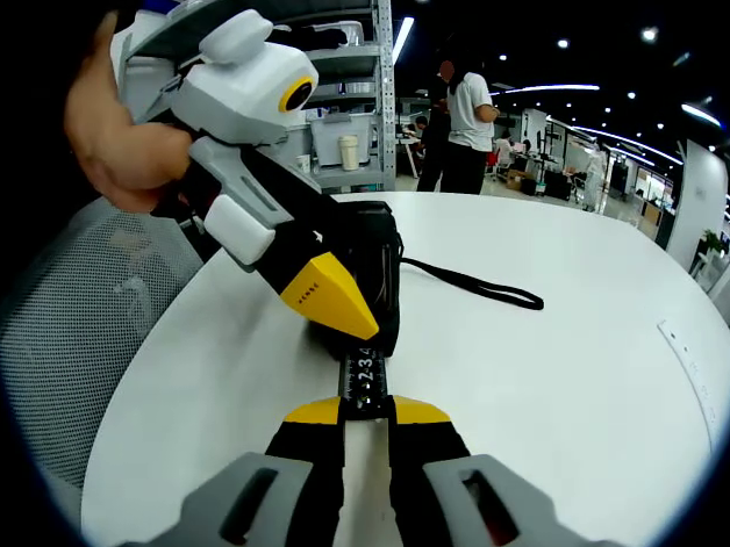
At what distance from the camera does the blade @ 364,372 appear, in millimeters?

131

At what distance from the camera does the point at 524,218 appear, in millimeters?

382

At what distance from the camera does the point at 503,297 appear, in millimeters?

196

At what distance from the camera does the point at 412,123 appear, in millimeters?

3984

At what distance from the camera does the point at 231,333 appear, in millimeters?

177

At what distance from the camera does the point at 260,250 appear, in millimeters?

94

